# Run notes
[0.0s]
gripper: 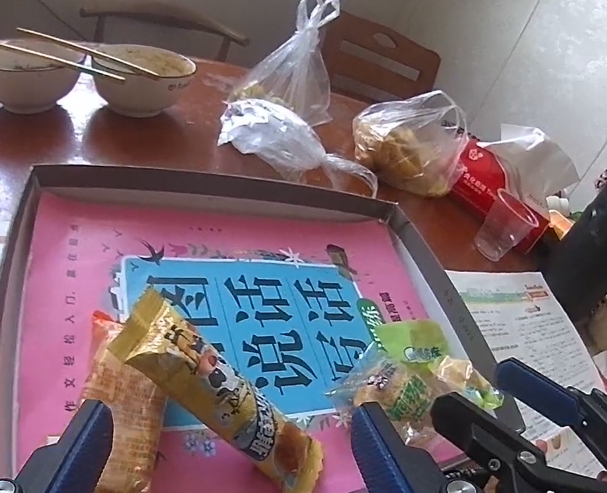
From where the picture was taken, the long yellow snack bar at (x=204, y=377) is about 6.0 inches away.
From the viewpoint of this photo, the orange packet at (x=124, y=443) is 5.3 inches away.
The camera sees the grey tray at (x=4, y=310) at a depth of 6.1 inches.
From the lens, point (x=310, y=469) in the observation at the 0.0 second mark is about 6.9 inches away.
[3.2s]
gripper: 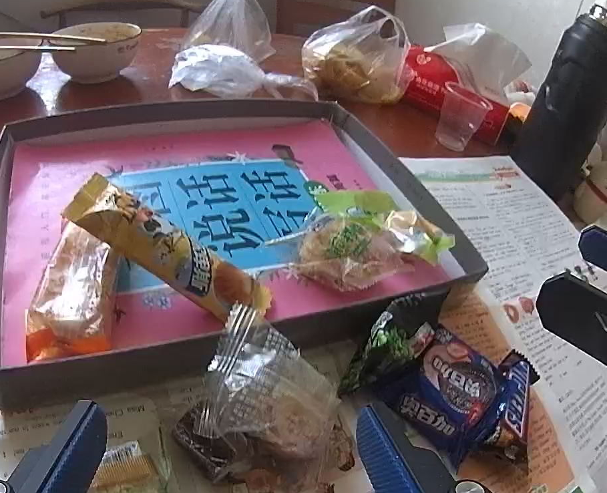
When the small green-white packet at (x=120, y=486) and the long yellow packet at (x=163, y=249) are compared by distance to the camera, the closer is the small green-white packet.
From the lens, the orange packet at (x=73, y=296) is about 6.5 inches away.
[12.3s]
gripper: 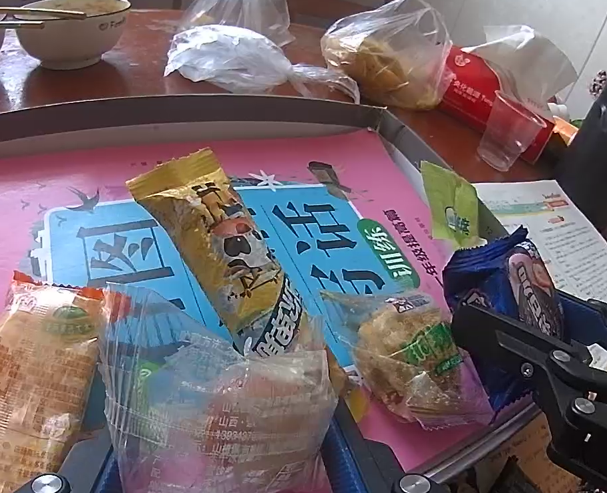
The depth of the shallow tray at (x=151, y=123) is 8.8 inches.
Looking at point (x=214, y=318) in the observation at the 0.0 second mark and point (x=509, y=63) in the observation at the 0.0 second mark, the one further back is point (x=509, y=63) in the observation at the 0.0 second mark.
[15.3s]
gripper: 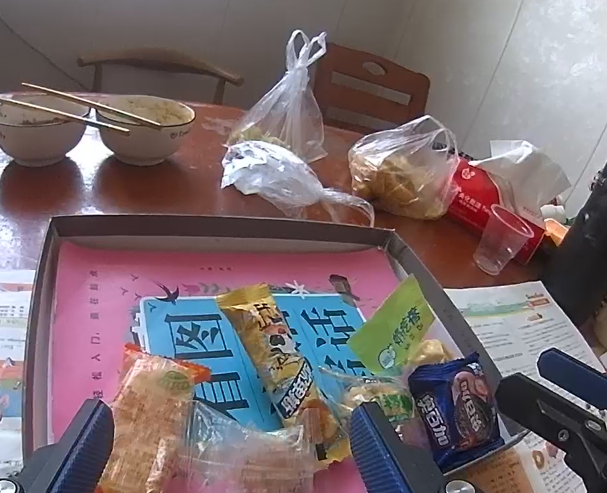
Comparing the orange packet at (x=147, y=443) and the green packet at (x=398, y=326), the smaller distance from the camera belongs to the orange packet.
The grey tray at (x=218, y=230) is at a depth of 12.5 inches.
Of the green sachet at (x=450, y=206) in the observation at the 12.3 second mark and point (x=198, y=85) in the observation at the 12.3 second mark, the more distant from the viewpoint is point (x=198, y=85) in the observation at the 12.3 second mark.
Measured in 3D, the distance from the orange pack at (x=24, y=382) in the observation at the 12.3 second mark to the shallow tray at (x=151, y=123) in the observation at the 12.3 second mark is 6.8 inches.
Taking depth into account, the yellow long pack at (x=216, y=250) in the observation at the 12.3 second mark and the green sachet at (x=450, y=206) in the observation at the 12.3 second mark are 4.7 inches apart.
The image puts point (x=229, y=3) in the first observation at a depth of 43.3 inches.
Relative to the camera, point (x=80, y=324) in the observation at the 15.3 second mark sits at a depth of 8.7 inches.
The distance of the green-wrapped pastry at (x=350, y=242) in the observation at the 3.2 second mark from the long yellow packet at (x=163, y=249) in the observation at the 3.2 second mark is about 4.1 inches.
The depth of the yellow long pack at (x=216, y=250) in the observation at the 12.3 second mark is 5.4 inches.
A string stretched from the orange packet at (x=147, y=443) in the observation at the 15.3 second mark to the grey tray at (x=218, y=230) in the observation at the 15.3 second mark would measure 7.5 inches.
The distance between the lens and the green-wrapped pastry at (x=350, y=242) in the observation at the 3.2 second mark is 9.3 inches.
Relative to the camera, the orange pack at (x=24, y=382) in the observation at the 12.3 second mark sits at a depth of 3.6 inches.
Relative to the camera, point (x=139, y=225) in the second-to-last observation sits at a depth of 7.1 inches.
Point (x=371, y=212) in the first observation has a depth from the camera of 14.3 inches.
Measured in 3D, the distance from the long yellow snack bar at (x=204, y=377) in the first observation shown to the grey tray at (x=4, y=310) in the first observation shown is 4.1 inches.
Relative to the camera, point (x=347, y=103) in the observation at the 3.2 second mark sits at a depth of 20.2 inches.
